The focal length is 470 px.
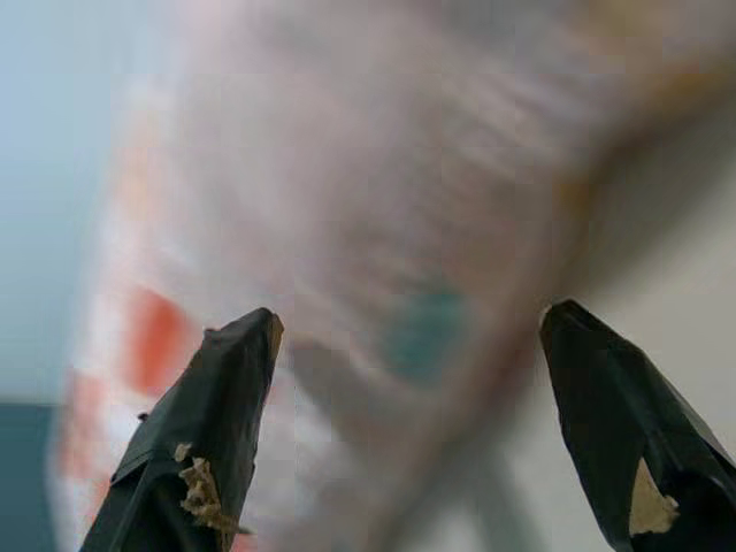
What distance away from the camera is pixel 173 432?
6.8 centimetres

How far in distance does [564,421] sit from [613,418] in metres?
0.02

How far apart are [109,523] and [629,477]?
0.07 meters

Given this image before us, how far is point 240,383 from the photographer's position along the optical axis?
79 millimetres

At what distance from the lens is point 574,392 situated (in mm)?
91

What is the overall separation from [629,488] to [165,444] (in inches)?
2.76

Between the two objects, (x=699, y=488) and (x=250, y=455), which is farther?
(x=250, y=455)

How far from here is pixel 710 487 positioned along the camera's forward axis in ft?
0.20

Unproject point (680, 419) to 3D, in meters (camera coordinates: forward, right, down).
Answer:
(0.068, 0.046, 0.022)

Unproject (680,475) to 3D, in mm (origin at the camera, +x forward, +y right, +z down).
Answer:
(62, 42, 28)

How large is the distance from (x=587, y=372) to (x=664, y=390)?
15mm

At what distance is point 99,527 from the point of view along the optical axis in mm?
61

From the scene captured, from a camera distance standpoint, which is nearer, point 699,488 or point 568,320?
point 699,488

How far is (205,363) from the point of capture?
0.08 metres

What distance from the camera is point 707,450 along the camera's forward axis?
64mm

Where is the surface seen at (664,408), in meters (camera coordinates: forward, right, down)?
(0.070, 0.044, 0.021)

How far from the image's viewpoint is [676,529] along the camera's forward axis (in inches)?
2.49

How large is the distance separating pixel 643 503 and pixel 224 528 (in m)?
0.06

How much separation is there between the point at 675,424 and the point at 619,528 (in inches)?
0.81

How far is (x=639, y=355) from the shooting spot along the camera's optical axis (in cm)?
8.1
